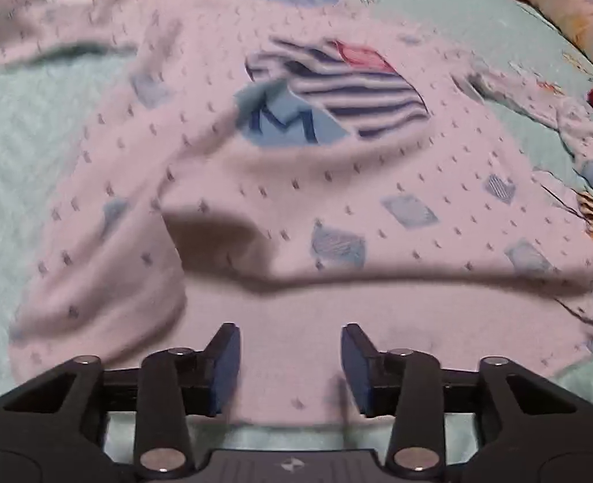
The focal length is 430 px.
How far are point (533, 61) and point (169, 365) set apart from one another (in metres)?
0.726

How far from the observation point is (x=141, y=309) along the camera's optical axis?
161 millimetres

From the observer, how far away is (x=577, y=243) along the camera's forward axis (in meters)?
0.262

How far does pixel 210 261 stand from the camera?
0.192 meters

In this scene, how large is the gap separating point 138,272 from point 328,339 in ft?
0.281

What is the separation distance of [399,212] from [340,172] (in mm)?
41

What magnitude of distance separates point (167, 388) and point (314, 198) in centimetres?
15.7

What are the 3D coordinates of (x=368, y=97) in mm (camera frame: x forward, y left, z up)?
(318, -56, 110)

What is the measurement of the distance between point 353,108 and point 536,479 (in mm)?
283

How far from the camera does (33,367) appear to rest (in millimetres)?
138

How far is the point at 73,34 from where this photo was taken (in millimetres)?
274

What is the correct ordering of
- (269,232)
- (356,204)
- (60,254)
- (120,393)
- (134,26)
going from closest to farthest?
1. (120,393)
2. (60,254)
3. (269,232)
4. (356,204)
5. (134,26)

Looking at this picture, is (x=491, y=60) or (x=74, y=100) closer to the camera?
(x=74, y=100)

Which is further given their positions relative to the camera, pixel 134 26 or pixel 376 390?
pixel 134 26

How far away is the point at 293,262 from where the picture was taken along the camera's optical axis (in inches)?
7.82

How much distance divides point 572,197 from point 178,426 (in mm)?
378

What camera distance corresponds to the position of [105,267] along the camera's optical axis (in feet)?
0.507

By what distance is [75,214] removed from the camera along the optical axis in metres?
0.183

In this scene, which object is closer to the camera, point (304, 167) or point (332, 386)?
point (332, 386)

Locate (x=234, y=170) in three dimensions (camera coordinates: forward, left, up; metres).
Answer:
(0.205, 0.030, 0.034)

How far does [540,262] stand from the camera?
0.775 feet

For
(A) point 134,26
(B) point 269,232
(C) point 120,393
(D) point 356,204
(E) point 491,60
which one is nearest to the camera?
(C) point 120,393

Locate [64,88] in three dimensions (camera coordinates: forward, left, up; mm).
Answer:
(247, 155, 102)
